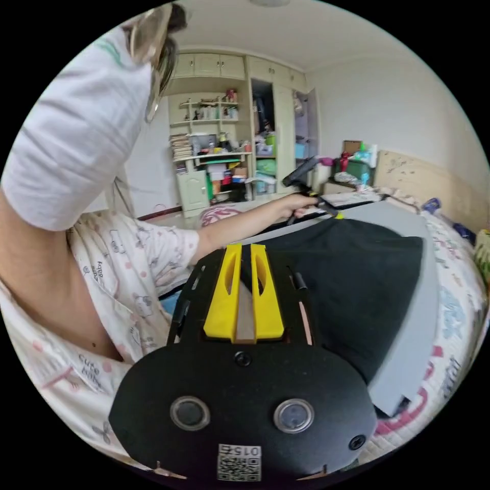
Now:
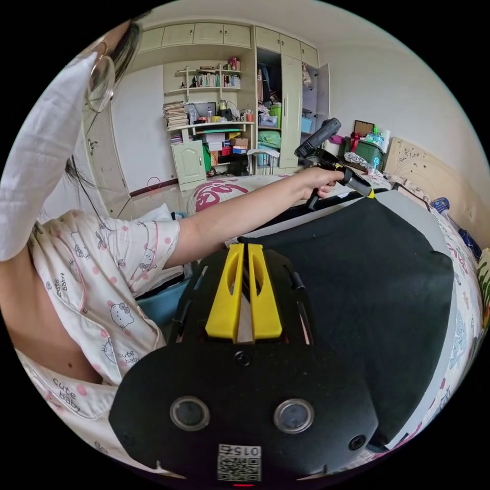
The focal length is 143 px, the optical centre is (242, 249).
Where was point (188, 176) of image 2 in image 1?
[192, 204]
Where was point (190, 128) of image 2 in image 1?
[194, 159]
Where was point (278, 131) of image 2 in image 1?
[274, 159]
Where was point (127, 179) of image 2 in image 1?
[135, 205]
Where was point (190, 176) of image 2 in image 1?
[194, 204]
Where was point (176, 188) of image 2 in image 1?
[181, 215]
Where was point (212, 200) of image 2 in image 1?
[214, 221]
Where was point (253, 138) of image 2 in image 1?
[251, 167]
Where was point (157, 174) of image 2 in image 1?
[163, 202]
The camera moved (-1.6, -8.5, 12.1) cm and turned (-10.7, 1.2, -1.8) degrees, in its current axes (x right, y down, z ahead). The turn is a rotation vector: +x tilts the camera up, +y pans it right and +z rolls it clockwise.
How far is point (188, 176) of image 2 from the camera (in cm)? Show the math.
In image 1: (192, 204)
Lens distortion: too large to triangulate
Depth by eye: about 261.9 cm
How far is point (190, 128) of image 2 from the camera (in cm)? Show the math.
In image 1: (194, 159)
Lens distortion: too large to triangulate
Depth by eye: about 210.4 cm
